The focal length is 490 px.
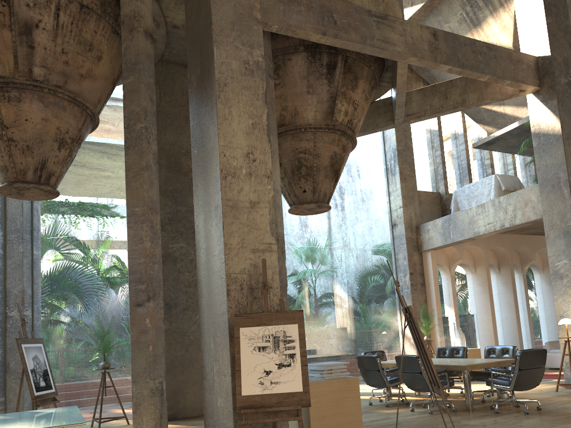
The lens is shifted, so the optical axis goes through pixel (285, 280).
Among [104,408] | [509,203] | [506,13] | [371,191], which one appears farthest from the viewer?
[371,191]

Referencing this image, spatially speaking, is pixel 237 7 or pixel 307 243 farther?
pixel 307 243

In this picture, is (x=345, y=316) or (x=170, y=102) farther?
(x=345, y=316)

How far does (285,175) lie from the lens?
29.4 feet

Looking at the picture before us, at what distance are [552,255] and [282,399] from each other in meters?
7.04

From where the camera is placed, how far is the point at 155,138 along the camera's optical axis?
264 inches

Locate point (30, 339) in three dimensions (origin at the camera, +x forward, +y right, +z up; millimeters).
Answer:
(7565, -3938, -918)

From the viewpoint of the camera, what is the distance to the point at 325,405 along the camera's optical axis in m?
5.92

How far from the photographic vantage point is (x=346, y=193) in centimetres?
5651

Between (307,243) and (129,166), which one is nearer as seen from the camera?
(129,166)

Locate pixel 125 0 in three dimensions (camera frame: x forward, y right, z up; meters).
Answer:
(6.77, -2.21, 3.87)

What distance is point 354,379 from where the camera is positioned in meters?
6.15

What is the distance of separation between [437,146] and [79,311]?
30.8 m

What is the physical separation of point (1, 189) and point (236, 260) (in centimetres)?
408

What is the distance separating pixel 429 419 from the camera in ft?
22.5

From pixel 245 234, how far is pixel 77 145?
3.78m

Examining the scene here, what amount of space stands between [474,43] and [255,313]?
7.00 metres

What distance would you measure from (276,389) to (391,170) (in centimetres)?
1022

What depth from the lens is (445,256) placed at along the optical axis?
13.6m

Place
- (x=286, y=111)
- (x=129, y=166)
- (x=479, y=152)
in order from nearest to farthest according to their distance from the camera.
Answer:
(x=129, y=166)
(x=286, y=111)
(x=479, y=152)

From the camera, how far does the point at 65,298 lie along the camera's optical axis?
39.7 metres

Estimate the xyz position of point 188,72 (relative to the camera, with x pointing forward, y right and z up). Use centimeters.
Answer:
(646, -128, 274)

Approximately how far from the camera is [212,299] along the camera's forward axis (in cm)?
561
